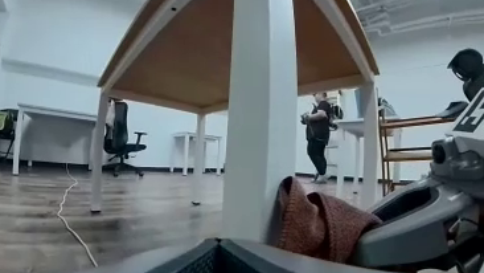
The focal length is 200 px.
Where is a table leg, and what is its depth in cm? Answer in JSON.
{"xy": [265, 72], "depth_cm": 16.2}
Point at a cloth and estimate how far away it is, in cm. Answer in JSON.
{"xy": [315, 221], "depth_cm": 14.1}
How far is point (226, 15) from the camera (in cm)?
47.0
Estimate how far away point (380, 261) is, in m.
0.103
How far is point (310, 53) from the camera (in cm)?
59.6
